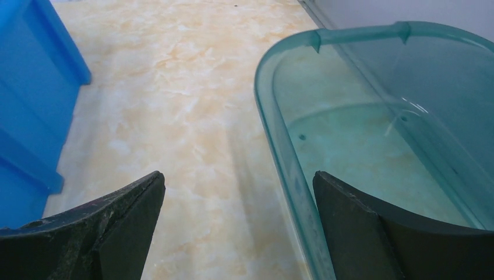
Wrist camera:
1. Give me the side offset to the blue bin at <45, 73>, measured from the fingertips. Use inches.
7.0 in left
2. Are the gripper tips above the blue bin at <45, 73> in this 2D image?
no
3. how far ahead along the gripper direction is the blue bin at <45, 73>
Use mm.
112 mm
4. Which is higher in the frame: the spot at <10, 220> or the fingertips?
the fingertips
